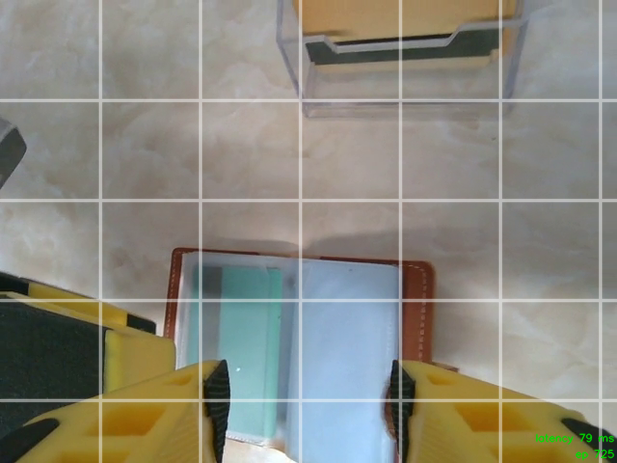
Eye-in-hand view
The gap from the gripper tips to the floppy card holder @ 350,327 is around 9 centimetres.
